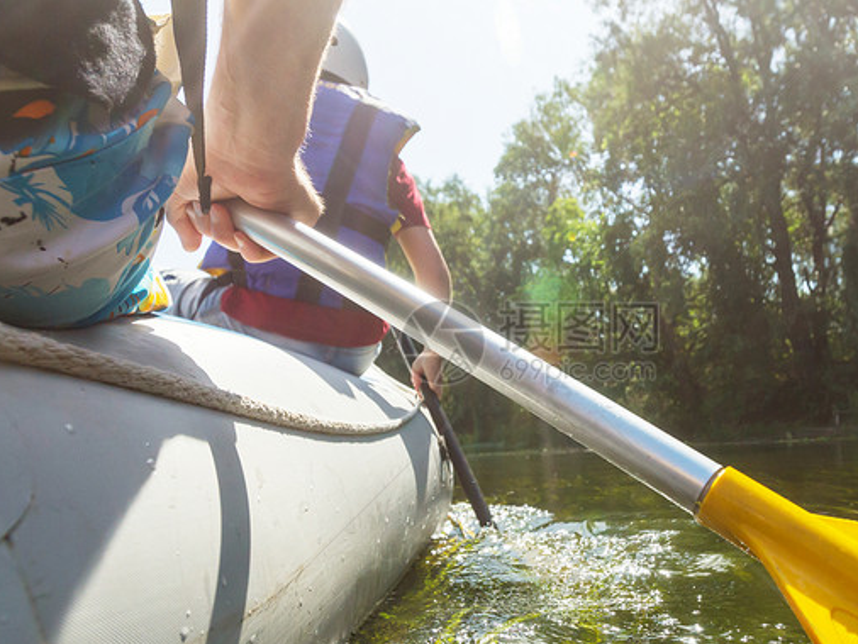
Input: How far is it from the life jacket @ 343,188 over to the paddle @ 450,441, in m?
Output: 0.68 m
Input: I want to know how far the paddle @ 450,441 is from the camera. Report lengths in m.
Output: 2.02 m
